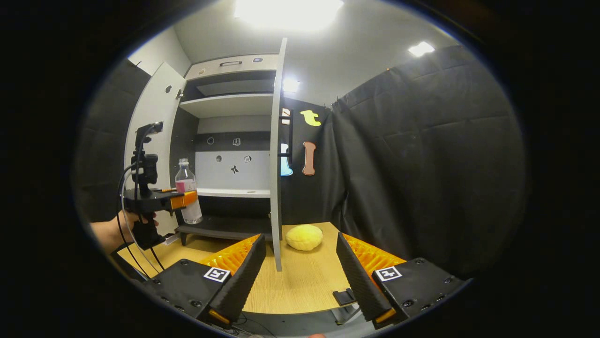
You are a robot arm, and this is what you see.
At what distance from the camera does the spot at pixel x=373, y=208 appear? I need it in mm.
996 mm
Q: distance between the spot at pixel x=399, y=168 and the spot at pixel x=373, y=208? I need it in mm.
394 mm
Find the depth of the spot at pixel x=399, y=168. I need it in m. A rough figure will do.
0.80 m
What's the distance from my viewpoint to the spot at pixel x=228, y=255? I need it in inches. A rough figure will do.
4 in
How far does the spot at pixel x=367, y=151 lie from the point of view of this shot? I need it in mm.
1085 mm
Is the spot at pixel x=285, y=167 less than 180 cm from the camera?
yes
